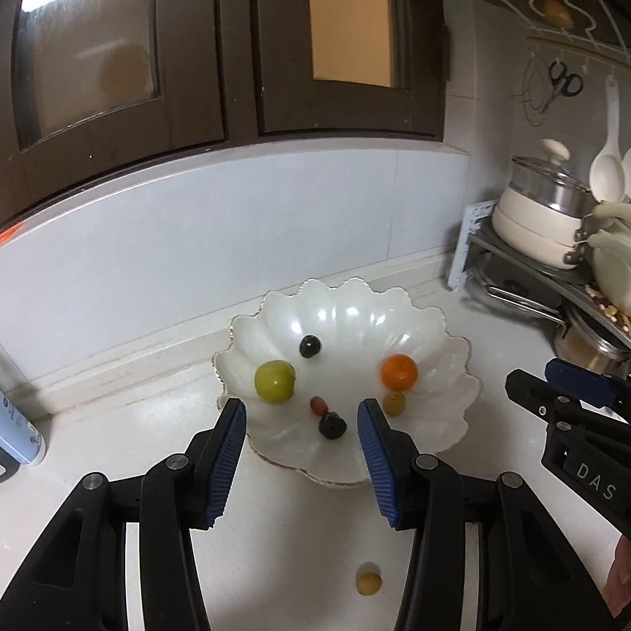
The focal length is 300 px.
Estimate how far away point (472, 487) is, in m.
0.067
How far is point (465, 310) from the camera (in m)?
0.466
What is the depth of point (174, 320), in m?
0.360
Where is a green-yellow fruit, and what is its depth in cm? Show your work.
Pixel: (273, 380)
Opposite edges: (274, 360), (274, 403)
Size in the image = 403 - 360 = 43 px
Actual size: about 4.8 cm
Distance from the camera = focal length * actual size / size in the image = 300 * 4.8 / 43 = 33.5 cm
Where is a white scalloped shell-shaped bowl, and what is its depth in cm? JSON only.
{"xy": [359, 325], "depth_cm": 40.6}
